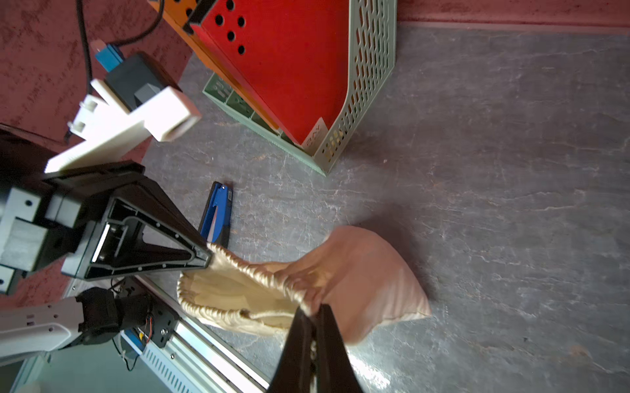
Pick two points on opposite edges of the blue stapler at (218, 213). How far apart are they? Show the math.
Actual size: about 5.8 cm
Edges: (203, 212), (230, 215)
Apparent size = sqrt((230 - 203)^2 + (215 - 212)^2) = 27 px
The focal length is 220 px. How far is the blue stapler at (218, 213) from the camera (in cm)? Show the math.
Distance = focal length * actual size / apparent size = 220 * 5.8 / 27 = 47.3 cm
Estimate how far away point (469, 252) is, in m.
0.345
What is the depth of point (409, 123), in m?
0.419
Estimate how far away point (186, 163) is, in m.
0.589
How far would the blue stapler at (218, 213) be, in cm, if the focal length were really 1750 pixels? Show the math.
Distance = focal length * actual size / apparent size = 1750 * 5.8 / 27 = 375.9 cm
